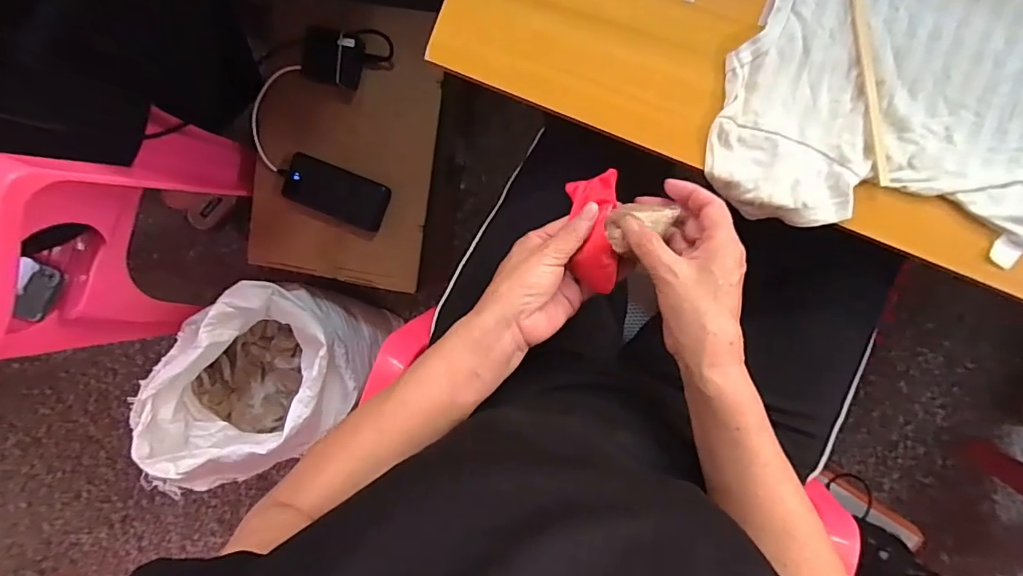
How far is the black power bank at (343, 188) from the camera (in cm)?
74.2
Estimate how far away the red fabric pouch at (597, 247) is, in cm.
39.6
